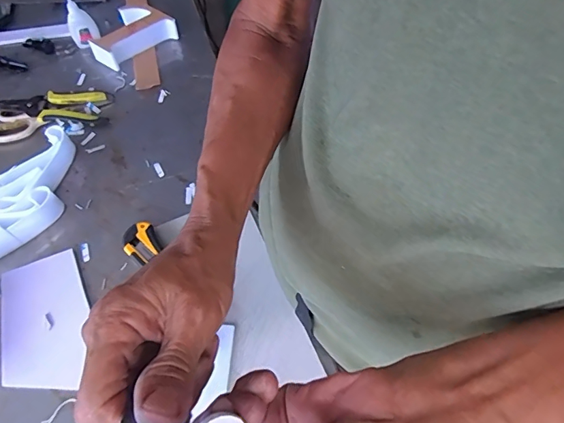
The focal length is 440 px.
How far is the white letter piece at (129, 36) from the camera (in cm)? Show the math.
Edges: (96, 59), (173, 18)
Real span ≈ 15.0 cm
Span in the image = √((173 − 96)² + (59 − 18)²) = 87 px
Distance from the camera = focal length × real span / span in the image = 440 × 15.0 / 87 = 75.9 cm
